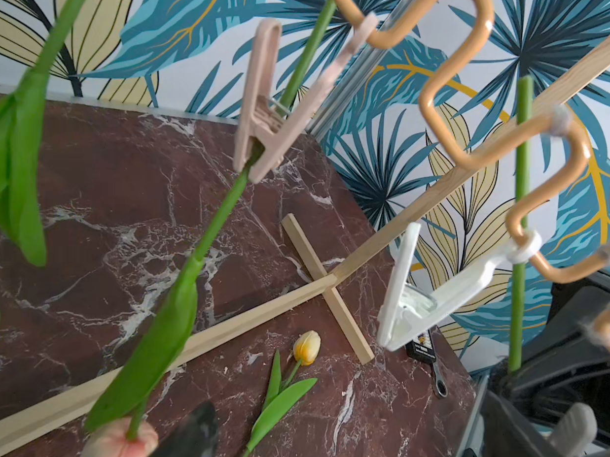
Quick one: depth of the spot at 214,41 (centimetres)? 57.8 centimetres
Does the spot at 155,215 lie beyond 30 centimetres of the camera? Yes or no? yes
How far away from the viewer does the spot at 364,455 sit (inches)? 17.7 inches
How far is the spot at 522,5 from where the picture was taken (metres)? 0.585 metres
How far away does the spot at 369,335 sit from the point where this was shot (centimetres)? 58.7 centimetres
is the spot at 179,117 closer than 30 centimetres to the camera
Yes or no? no
